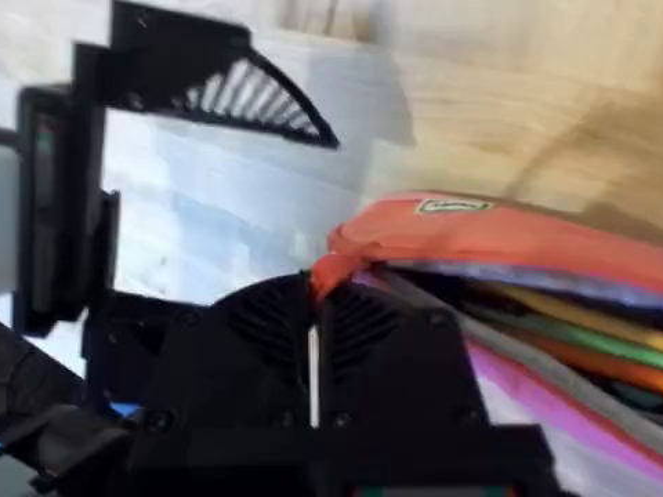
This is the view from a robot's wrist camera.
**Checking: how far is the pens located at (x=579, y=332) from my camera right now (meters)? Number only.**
0.25

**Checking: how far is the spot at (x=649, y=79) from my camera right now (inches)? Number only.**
10

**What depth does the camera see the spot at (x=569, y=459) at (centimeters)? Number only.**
30

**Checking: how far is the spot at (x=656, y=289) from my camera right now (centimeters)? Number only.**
20

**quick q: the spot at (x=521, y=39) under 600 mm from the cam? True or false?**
True.

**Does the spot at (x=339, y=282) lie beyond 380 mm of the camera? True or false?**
False.

